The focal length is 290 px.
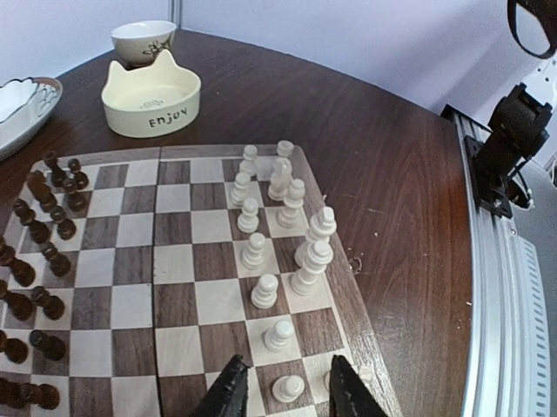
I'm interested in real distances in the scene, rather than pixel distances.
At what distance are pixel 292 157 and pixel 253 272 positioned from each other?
0.440 ft

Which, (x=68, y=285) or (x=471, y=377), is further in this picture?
(x=471, y=377)

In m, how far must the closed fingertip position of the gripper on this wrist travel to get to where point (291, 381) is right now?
0.07

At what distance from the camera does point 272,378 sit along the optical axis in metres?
0.15

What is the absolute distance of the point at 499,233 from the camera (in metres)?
0.32

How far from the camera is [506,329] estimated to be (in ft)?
0.75

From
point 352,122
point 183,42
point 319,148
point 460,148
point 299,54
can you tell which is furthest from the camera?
point 299,54

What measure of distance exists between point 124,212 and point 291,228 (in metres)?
0.13

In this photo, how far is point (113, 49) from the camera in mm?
470

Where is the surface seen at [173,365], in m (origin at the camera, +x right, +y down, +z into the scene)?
(-0.066, 0.087, 0.148)

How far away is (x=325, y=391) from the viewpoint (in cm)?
15.5

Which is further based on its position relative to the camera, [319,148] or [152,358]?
[319,148]

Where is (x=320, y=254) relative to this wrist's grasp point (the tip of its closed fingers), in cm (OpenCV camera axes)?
(1.8, -3.2, 7.0)

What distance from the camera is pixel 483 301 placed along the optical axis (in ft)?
0.81

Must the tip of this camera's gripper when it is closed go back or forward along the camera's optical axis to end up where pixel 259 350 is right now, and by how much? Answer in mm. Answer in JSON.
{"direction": "forward", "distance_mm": 72}

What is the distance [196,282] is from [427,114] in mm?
520

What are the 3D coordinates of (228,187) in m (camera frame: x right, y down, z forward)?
(-0.050, -0.026, 0.245)

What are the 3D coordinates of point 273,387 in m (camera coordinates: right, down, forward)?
(-0.008, 0.100, 0.151)

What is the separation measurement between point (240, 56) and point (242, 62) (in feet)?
0.13

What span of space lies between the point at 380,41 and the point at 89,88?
1.814ft

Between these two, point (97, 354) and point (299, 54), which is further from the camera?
point (299, 54)

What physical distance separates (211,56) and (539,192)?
68.3 cm

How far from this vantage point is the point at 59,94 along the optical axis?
0.28 metres

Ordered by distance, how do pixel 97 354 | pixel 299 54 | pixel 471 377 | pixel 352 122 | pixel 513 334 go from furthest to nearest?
1. pixel 299 54
2. pixel 352 122
3. pixel 513 334
4. pixel 471 377
5. pixel 97 354

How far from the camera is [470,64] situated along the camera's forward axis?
0.46 m

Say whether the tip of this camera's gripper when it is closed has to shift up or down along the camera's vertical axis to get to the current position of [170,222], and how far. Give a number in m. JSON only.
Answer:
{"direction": "up", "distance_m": 0.049}

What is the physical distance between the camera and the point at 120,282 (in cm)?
17.2
